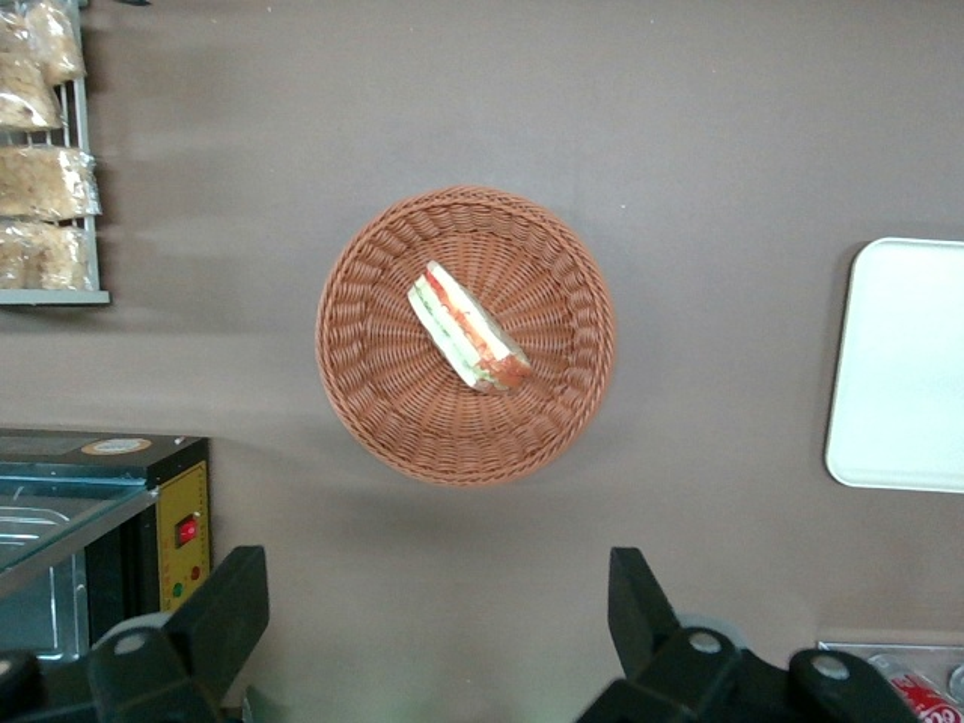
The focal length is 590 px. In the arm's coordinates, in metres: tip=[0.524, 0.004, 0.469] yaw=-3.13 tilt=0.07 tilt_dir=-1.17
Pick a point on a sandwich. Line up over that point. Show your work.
Sandwich: at (469, 329)
Where the gripper would land: (480, 389)
Error right in the picture ≈ -0.009 m
Error up in the picture ≈ 0.051 m
Picture right, in the arm's axes = (cos(yaw), sin(yaw)) = (cos(-3.13), sin(-3.13)) = (-1.000, -0.012)
Picture up, in the arm's axes = (-sin(yaw), cos(yaw)) = (0.012, -1.000)
Move = error right × picture right + error up × picture up = -0.009 × (-1.000, -0.012) + 0.051 × (0.012, -1.000) = (0.010, -0.051) m
Goal = tip + move = (0.524, 0.004) + (0.010, -0.051) = (0.534, -0.047) m
Length of the move = √(0.010² + (-0.051)²) = 0.052 m
Lined up to begin with (within 0.02 m)? 0.052 ≥ 0.02, so no
